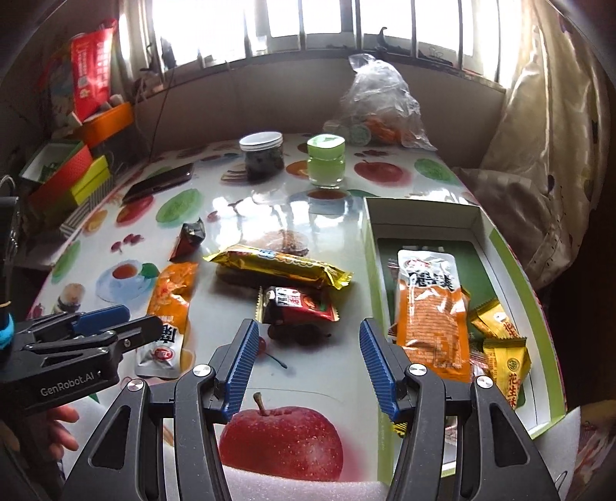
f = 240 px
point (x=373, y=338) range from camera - 0.10m
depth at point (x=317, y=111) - 0.51m
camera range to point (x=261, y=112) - 0.52m
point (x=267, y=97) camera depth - 0.49m
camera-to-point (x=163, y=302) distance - 0.19m
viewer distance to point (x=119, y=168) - 0.51m
